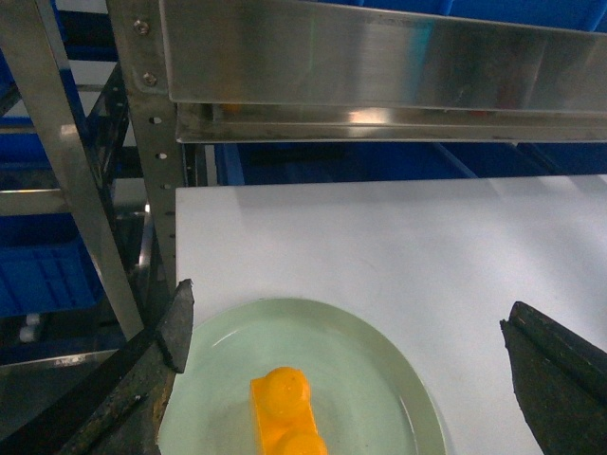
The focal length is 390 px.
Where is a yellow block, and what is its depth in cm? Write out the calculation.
Pixel: (283, 417)
Edge pixels: (253, 418), (311, 409)
Size in the image = √((311 - 253)² + (418 - 409)²) = 59 px
Real size ≈ 3.0 cm
Distance from the camera = focal length · real size / size in the image = 390 · 3.0 / 59 = 19.8 cm
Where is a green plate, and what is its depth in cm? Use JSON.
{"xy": [372, 405], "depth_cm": 25.7}
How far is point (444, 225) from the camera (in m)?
0.40
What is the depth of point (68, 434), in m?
0.06
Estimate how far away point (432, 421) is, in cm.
24.1
